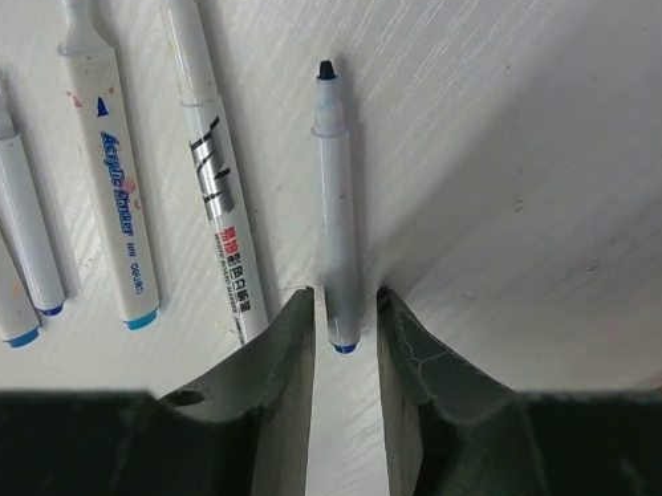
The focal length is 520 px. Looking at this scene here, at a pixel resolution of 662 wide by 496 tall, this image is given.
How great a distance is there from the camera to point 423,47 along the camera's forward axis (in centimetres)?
10.5

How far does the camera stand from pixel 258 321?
0.525 feet

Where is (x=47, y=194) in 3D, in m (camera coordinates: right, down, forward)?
(-0.087, -0.017, 0.161)

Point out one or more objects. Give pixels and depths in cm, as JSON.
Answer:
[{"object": "thin pen", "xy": [333, 203], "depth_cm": 13.1}]

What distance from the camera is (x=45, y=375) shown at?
232mm

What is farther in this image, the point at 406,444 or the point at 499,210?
the point at 499,210

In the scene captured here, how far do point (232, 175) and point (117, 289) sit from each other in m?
0.06

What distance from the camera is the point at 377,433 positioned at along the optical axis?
0.627 feet

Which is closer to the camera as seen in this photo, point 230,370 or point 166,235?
point 230,370

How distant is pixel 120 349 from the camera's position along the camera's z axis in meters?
0.20

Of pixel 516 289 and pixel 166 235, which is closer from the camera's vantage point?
pixel 516 289

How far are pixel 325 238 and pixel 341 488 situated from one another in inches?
5.34

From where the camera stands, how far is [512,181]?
118 mm

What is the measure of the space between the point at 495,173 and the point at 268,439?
83mm

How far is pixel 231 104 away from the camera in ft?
0.41

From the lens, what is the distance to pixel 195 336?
0.18 m

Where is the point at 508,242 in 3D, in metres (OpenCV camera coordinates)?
(0.044, -0.002, 0.128)

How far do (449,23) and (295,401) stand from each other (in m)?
0.08
